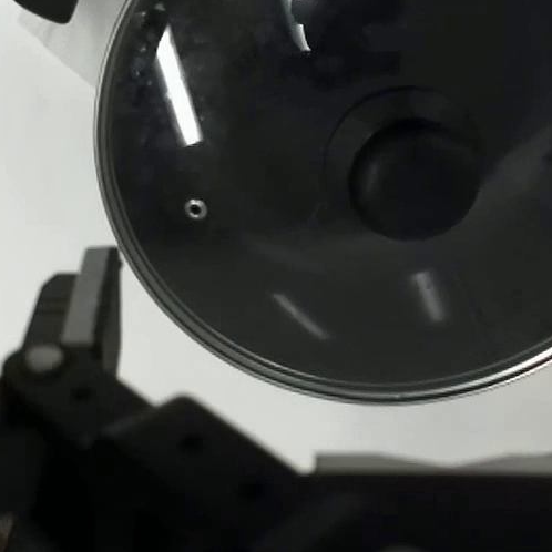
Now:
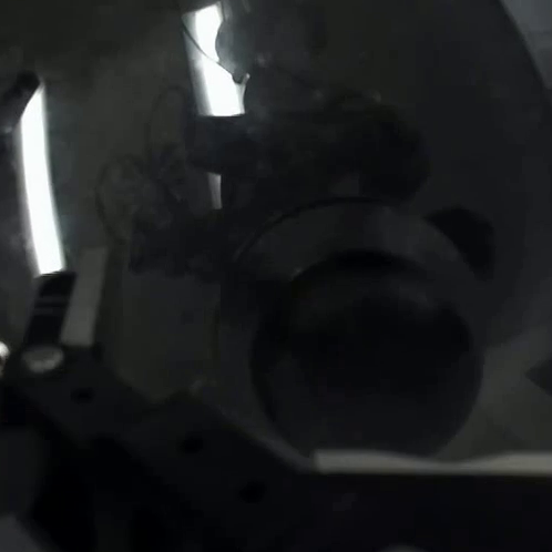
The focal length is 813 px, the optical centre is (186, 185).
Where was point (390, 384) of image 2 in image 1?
[426, 195]
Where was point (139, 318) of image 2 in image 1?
[276, 177]
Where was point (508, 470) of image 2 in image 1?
on the gripper
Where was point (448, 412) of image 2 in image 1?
[460, 206]
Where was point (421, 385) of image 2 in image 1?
[444, 193]
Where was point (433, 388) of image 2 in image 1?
[451, 194]
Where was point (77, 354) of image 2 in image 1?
on the gripper
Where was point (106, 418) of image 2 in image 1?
on the gripper
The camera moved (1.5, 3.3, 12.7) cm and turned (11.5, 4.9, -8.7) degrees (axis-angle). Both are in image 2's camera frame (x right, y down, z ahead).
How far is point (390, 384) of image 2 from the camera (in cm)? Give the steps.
Match in image 1: (426, 195)
Lens distortion: small
With the camera's turn undone = (426, 195) rotated by (-11.5, -4.9, 8.7) degrees = (341, 390)
Parallax in x = 341 - 390 = -49 px
Pixels from centre = 341 - 186 = 155 px
Depth = (focal length × move right - pixels from centre × move ahead) / parallax = (813 × 1.5 - 155 × 12.7) / (-49) = (1219.5 - 1968.5) / (-49) = -749 / (-49) = 15.3 cm
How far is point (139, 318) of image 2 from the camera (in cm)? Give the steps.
Match in image 1: (276, 177)
Lens distortion: small
With the camera's turn undone = (276, 177) rotated by (-11.5, -4.9, 8.7) degrees = (195, 350)
Parallax in x = 195 - 139 = 56 px
Pixels from centre = 195 - 186 = 9 px
Depth = (focal length × move right - pixels from centre × move ahead) / parallax = (813 × 1.5 - 9 × 12.7) / 56 = (1219.5 - 114.3) / 56 = 1105.2 / 56 = 19.7 cm
